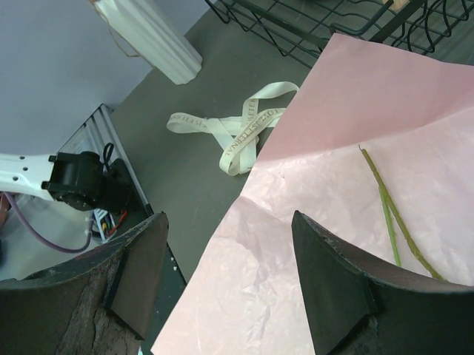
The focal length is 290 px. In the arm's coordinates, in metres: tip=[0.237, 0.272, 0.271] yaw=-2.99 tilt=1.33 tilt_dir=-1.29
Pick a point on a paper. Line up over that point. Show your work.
Paper: pixel (398, 103)
Going straight down, the gripper lands at: (327, 271)
Error right in the picture ≈ 0.113 m
Error up in the picture ≈ 0.168 m
Picture right, in the arm's axes = (cos(yaw), sin(yaw)) = (cos(-2.99), sin(-2.99)) = (-0.989, -0.151)
Picture up, in the arm's axes = (-sin(yaw), cos(yaw)) = (0.151, -0.989)
Move = error right * picture right + error up * picture up = 0.113 * (-0.989, -0.151) + 0.168 * (0.151, -0.989) = (-0.086, -0.183) m
Goal = tip + move = (0.237, 0.272) + (-0.086, -0.183) = (0.151, 0.089) m
Length of the move = sqrt((-0.086)^2 + (-0.183)^2) = 0.202 m
Already lined up (within 0.02 m)? 0.202 >= 0.02, so no
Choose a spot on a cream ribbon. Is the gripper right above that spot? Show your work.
Cream ribbon: pixel (235, 132)
Going straight down, the gripper lands at: (327, 271)
Error right in the picture ≈ -0.124 m
Error up in the picture ≈ 0.234 m
Picture right, in the arm's axes = (cos(yaw), sin(yaw)) = (cos(-2.99), sin(-2.99)) = (-0.989, -0.151)
Picture up, in the arm's axes = (-sin(yaw), cos(yaw)) = (0.151, -0.989)
Move = error right * picture right + error up * picture up = -0.124 * (-0.989, -0.151) + 0.234 * (0.151, -0.989) = (0.158, -0.213) m
Goal = tip + move = (0.237, 0.272) + (0.158, -0.213) = (0.395, 0.059) m
Length of the move = sqrt(0.158^2 + (-0.213)^2) = 0.265 m
Lined up (within 0.02 m)? 0.265 >= 0.02, so no
